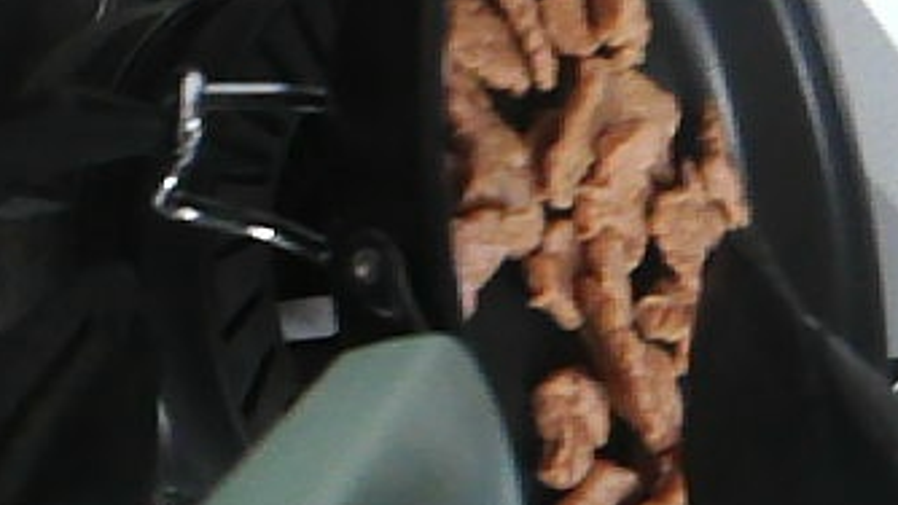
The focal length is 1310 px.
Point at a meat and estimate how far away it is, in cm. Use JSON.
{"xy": [574, 420], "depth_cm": 20.6}
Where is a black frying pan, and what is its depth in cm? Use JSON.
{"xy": [740, 44], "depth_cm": 28.3}
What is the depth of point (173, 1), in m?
0.227
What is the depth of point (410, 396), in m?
0.104
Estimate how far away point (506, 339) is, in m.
0.198
